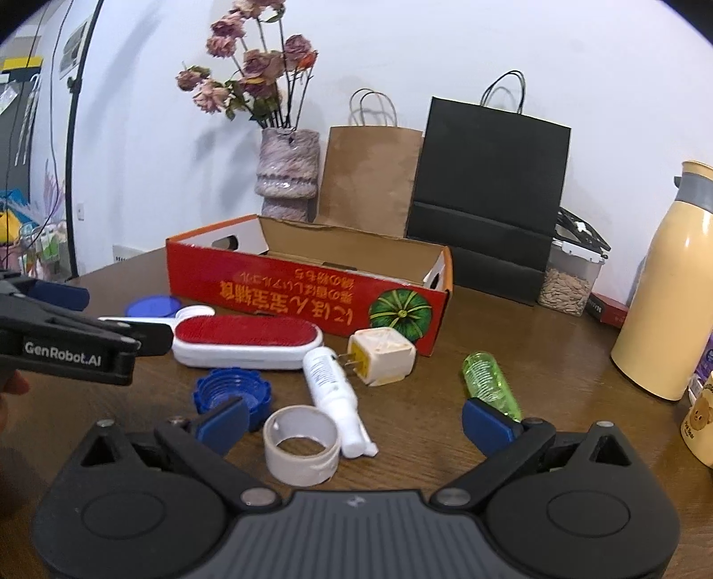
If the camera wanted to lean toward the green bottle at <490, 383>, which way would it lean, right or left?
[1] right
[2] left
1
Which edge of the photo, left or right, is the green bottle at <490, 383> farther from?
[1] left
[2] right
1
